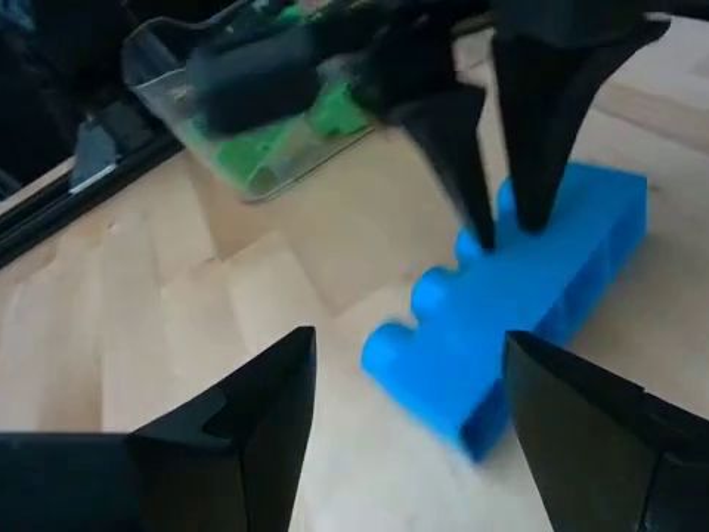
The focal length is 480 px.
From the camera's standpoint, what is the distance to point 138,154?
46.3 centimetres

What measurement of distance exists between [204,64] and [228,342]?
178 millimetres

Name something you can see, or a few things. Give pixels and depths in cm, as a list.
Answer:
- brick (529, 297): 17.2 cm

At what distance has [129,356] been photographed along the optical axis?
0.969 ft

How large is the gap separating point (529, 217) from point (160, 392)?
0.212m

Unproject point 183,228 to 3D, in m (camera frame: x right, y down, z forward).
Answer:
(-0.133, -0.029, 0.375)

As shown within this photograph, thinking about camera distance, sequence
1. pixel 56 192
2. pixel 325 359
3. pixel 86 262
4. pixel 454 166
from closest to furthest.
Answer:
pixel 454 166 < pixel 325 359 < pixel 86 262 < pixel 56 192

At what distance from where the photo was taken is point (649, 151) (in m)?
0.236

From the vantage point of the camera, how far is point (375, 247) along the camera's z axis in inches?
10.68

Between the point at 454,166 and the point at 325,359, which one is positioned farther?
the point at 325,359

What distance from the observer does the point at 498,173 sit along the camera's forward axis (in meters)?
0.274

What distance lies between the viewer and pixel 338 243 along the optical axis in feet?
0.942

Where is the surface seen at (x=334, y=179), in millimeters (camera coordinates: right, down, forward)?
(-14, -60, 335)

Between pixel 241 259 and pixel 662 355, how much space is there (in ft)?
0.783

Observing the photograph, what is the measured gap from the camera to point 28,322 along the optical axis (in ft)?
1.233

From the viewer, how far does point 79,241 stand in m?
0.438

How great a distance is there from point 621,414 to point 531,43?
0.136 meters

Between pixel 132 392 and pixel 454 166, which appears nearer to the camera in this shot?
pixel 454 166
